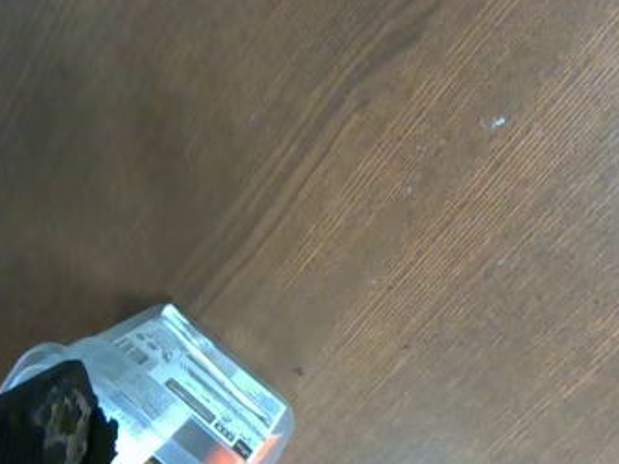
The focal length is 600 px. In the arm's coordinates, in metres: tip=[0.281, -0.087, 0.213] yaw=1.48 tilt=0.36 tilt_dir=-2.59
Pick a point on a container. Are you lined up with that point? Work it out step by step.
Container: pixel (205, 418)
Where the gripper would land: (477, 184)
Gap right in the image ~ -0.129 m
Gap up in the image ~ -0.117 m
Image right, in the arm's axes = (cos(yaw), sin(yaw)) = (cos(1.48), sin(1.48)) = (0.091, 0.996)
Image up, in the arm's axes = (-sin(yaw), cos(yaw)) = (-0.996, 0.091)
Move = gap right * image right + gap up * image up = -0.129 * (0.091, 0.996) + (-0.117) * (-0.996, 0.091) = (0.105, -0.139) m
Goal = tip + move = (0.281, -0.087) + (0.105, -0.139) = (0.386, -0.226) m
Length of the move = sqrt(0.105**2 + (-0.139)**2) = 0.174 m
Lined up (within 0.02 m)? 0.174 >= 0.02, so no
